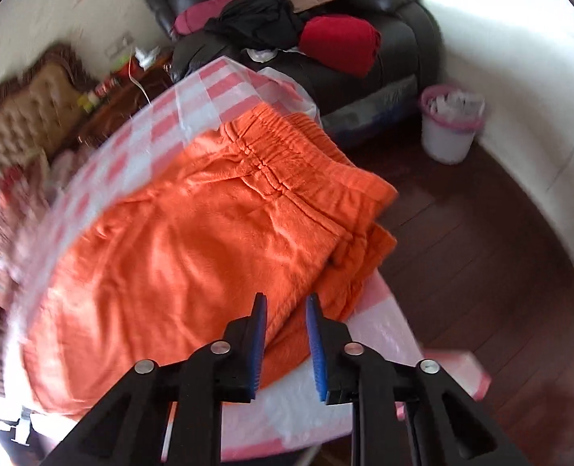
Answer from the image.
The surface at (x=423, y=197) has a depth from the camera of 78.0 cm.
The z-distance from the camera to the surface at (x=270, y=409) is 13.3 cm.
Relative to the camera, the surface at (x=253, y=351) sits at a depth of 7.6 cm.
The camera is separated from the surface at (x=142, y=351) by 16.3 cm.
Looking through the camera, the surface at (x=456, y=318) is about 59.0 cm away.
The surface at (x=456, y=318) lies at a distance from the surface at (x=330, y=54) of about 82.3 cm.
